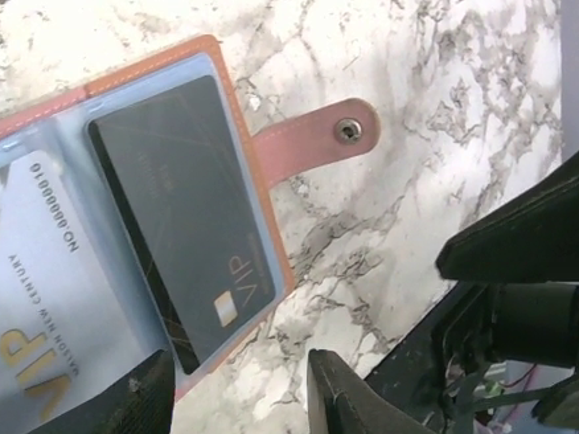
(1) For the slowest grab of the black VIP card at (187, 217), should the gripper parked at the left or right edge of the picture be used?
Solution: right
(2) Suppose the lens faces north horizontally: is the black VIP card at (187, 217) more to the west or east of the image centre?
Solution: west
